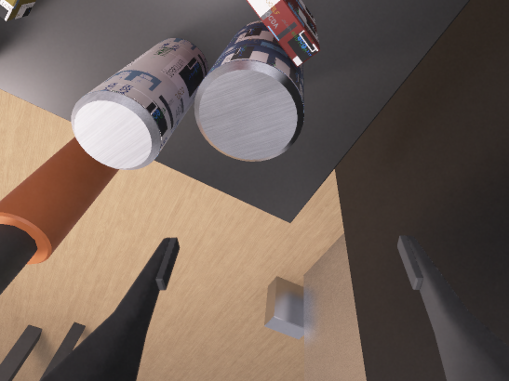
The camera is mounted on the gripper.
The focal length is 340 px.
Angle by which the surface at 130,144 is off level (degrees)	0°
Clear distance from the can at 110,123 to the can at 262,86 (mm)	19 millimeters
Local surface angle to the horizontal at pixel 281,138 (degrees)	0°
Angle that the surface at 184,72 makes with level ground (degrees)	90°
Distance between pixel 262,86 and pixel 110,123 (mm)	90 millimeters
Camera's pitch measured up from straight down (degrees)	38°
